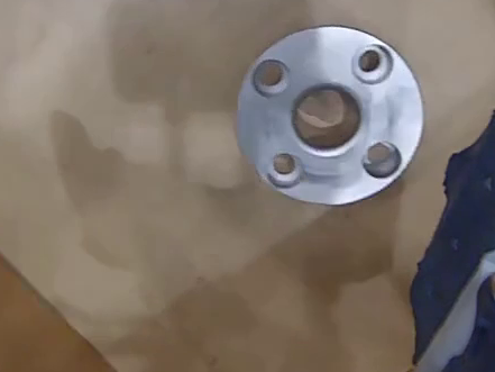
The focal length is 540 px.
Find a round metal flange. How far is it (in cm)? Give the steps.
Location: (329, 107)
Edges: (238, 115), (422, 115)
Apparent span = 422 - 238 = 184 px
Real span ≈ 5.6 cm
Distance = focal length · real span / apparent span = 540 · 5.6 / 184 = 16.4 cm
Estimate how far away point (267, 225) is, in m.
0.200
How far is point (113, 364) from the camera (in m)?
0.225
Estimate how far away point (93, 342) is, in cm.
22.3
